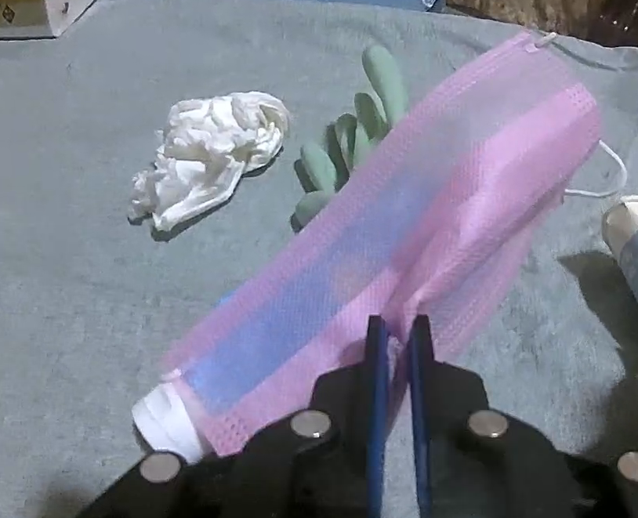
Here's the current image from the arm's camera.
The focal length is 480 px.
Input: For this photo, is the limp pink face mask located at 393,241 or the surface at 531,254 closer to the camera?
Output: The limp pink face mask located at 393,241.
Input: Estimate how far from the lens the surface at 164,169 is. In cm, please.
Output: 21 cm.
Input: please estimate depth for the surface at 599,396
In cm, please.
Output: 17 cm.
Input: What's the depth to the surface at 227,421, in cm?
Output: 14 cm.
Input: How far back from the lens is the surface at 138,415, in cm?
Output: 14 cm.
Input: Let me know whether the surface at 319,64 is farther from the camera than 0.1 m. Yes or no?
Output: Yes.
